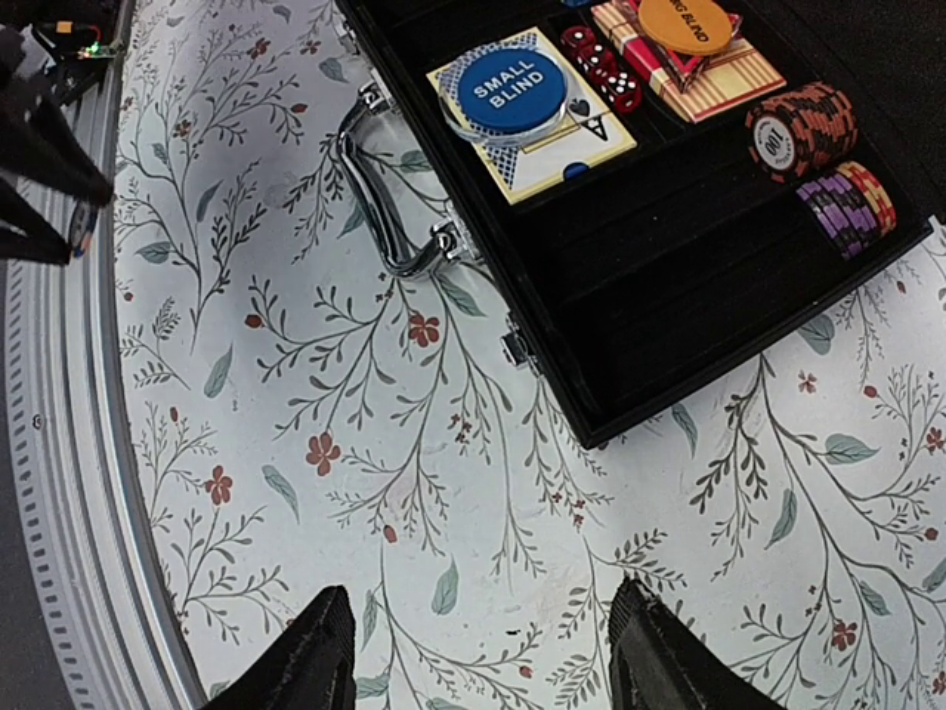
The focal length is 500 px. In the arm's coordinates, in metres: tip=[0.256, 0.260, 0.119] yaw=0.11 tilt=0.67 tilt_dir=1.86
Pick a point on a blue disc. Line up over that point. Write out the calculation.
Blue disc: pixel (510, 89)
Spot straight below the gripper: (518, 532)
Offset right in the image ~ 0.007 m
Offset up in the image ~ 0.186 m
Image right, in the arm's axes = (cos(yaw), sin(yaw)) = (cos(0.11), sin(0.11)) = (0.994, 0.110)
Image up, in the arm's axes = (-sin(yaw), cos(yaw)) = (-0.110, 0.994)
Move = offset right * image right + offset up * image up = 0.007 * (0.994, 0.110) + 0.186 * (-0.110, 0.994) = (-0.014, 0.186) m
Goal = tip + move = (0.256, 0.260) + (-0.014, 0.186) = (0.242, 0.446) m
Distance to move = sqrt((-0.014)**2 + 0.186**2) = 0.187 m
Already lined up (within 0.02 m)? 0.187 >= 0.02, so no
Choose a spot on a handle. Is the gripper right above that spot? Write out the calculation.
Handle: pixel (405, 262)
Spot straight below the gripper: (518, 532)
Offset right in the image ~ -0.045 m
Offset up in the image ~ 0.118 m
Image right, in the arm's axes = (cos(yaw), sin(yaw)) = (cos(0.11), sin(0.11)) = (0.994, 0.110)
Image up, in the arm's axes = (-sin(yaw), cos(yaw)) = (-0.110, 0.994)
Move = offset right * image right + offset up * image up = -0.045 * (0.994, 0.110) + 0.118 * (-0.110, 0.994) = (-0.058, 0.112) m
Goal = tip + move = (0.256, 0.260) + (-0.058, 0.112) = (0.198, 0.372) m
Distance to move = sqrt((-0.058)**2 + 0.112**2) = 0.126 m
Lined up (within 0.02 m)? 0.126 >= 0.02, so no
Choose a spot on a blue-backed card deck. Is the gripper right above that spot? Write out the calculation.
Blue-backed card deck: pixel (589, 136)
Spot straight below the gripper: (518, 532)
Offset right in the image ~ 0.041 m
Offset up in the image ~ 0.167 m
Image right, in the arm's axes = (cos(yaw), sin(yaw)) = (cos(0.11), sin(0.11)) = (0.994, 0.110)
Image up, in the arm's axes = (-sin(yaw), cos(yaw)) = (-0.110, 0.994)
Move = offset right * image right + offset up * image up = 0.041 * (0.994, 0.110) + 0.167 * (-0.110, 0.994) = (0.022, 0.171) m
Goal = tip + move = (0.256, 0.260) + (0.022, 0.171) = (0.278, 0.431) m
Distance to move = sqrt(0.022**2 + 0.171**2) = 0.172 m
Lined up (within 0.02 m)? 0.172 >= 0.02, so no
